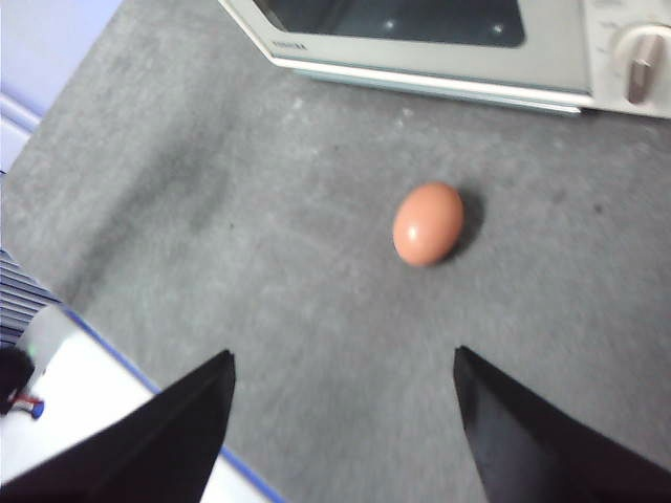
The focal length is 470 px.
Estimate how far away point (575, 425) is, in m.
0.082
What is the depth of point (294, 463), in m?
0.325
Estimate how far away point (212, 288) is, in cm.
42.6
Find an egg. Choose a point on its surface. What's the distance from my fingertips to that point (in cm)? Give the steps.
Where the fingertips would meet: pixel (347, 363), depth ≈ 12.3 cm
Egg: pixel (429, 222), depth ≈ 30.5 cm
Ahead = object depth - fingertip depth = 30.5 - 12.3 = 18.2 cm
Right of the fingertips ≈ 5.4 cm
Down from the fingertips ≈ -4.7 cm
Distance = sqrt(ahead^2 + right^2 + down^2) = sqrt(18.2^2 + 5.4^2 + (-4.7)^2) = 19.6 cm
